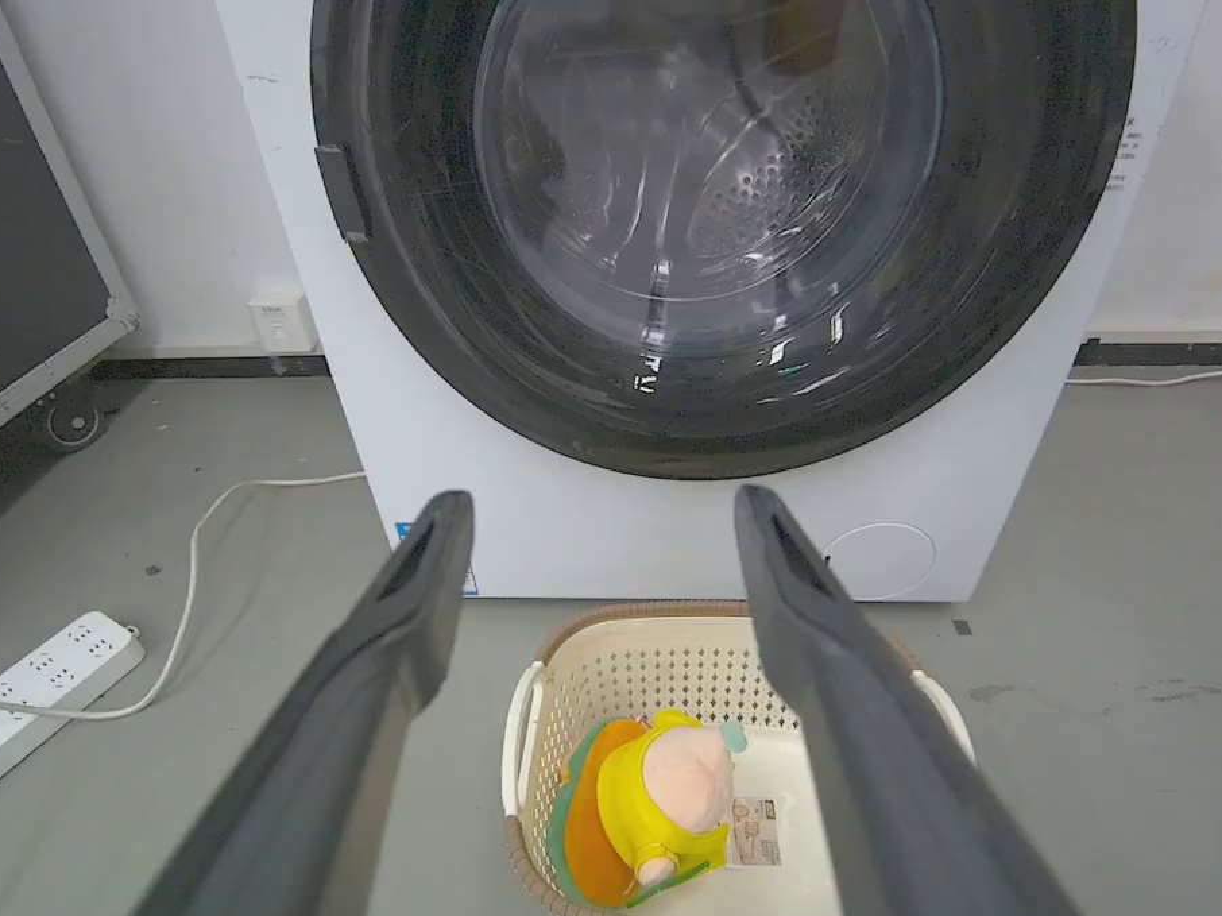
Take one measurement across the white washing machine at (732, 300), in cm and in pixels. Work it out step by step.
True size ~ 60.1 cm
Edges: (308, 300), (1095, 300)
Apparent size = 1095 - 308 = 787 px
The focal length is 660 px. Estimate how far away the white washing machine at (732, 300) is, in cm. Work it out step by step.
Depth = focal length * true size / apparent size = 660 * 60.1 / 787 = 50.4 cm
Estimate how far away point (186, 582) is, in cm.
82.2
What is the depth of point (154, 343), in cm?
119.6
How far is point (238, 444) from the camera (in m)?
1.06
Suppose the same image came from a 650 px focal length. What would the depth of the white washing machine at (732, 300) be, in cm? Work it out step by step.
Depth = focal length * true size / apparent size = 650 * 60.1 / 787 = 49.6 cm
